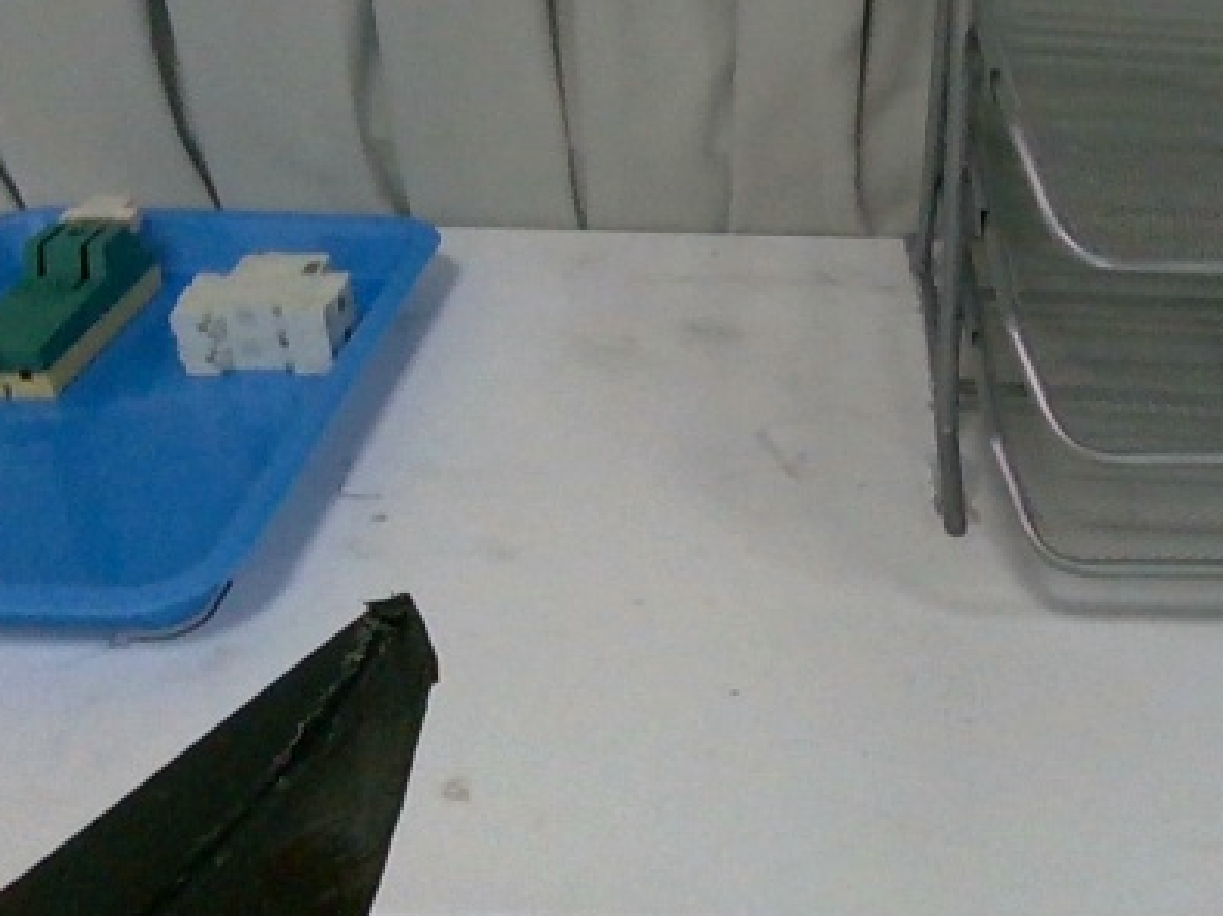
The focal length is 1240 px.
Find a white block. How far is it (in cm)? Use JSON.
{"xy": [265, 321], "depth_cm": 58.4}
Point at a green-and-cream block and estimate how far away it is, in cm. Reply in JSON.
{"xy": [57, 305], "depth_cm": 60.3}
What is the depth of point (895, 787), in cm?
40.5
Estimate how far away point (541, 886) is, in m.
0.37
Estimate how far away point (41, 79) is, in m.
0.69
